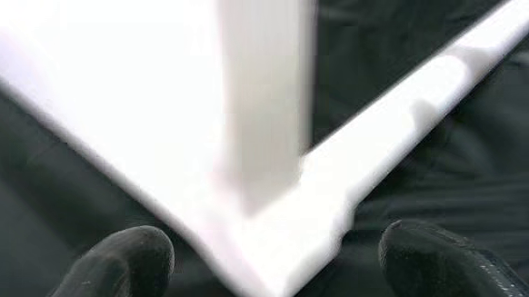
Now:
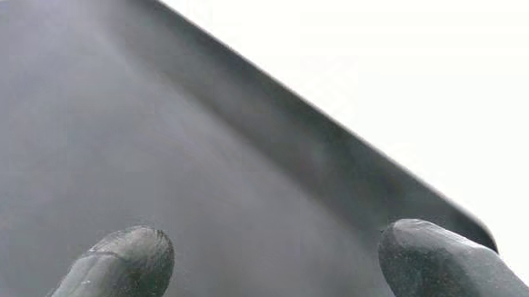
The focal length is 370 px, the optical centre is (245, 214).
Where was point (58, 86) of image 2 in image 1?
out of view
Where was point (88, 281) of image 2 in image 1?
on the gripper
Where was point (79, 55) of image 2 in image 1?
out of view
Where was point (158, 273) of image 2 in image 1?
on the gripper
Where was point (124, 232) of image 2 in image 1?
on the gripper
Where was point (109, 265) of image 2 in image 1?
on the gripper
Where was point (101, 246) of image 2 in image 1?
on the gripper
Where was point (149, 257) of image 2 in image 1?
on the gripper
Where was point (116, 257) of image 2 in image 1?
on the gripper
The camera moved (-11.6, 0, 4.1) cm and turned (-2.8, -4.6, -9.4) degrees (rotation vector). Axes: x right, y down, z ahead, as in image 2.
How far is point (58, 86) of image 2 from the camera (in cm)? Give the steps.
In image 1: out of view, so can't triangulate
Estimated depth ≈ 23.7 cm
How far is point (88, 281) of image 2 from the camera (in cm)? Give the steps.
In image 1: it moves with the camera, so can't triangulate
Estimated depth ≈ 6.8 cm
